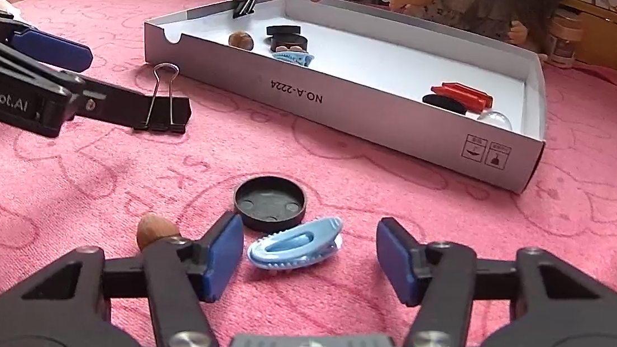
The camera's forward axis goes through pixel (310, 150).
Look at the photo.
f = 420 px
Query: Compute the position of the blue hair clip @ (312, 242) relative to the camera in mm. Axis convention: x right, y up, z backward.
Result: (0, -46, -157)
